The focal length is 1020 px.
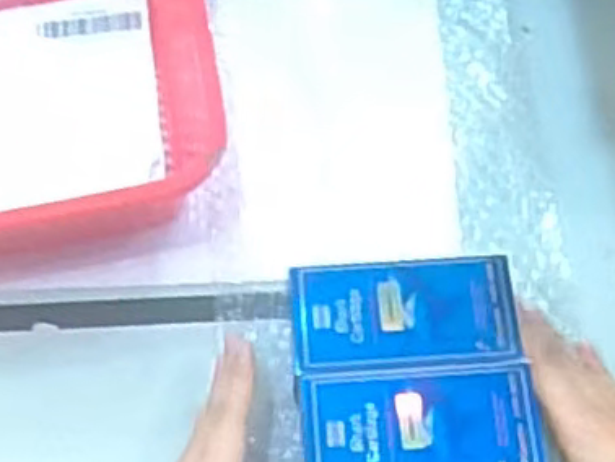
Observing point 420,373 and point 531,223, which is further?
point 531,223

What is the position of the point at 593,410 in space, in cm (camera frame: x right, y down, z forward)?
(12.8, 8.1, 45.1)

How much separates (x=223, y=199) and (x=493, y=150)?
155 mm

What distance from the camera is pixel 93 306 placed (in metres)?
0.544

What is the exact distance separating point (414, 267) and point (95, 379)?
0.174m

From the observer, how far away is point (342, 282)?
485 millimetres

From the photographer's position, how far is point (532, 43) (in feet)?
2.029

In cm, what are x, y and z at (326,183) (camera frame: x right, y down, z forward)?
(1.1, -2.7, 58.1)

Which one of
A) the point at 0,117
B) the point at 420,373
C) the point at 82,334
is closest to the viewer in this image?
the point at 420,373

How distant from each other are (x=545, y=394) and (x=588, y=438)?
0.091 ft

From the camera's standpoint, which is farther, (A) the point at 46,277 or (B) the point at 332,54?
(B) the point at 332,54

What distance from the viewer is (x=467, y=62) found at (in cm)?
61.0

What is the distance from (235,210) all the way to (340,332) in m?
0.128

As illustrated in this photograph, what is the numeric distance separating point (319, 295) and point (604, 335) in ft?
0.526

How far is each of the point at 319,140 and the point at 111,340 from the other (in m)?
0.166

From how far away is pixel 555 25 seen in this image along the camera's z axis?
2.054 ft

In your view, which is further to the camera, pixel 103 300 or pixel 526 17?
pixel 526 17

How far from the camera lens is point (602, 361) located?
521 mm

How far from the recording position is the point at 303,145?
592 mm

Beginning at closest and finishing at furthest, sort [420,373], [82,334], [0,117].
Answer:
[420,373], [82,334], [0,117]

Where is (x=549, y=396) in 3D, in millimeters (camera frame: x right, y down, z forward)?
(110, 75, 457)

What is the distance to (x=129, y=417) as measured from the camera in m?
0.512

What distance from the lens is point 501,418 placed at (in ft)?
1.475
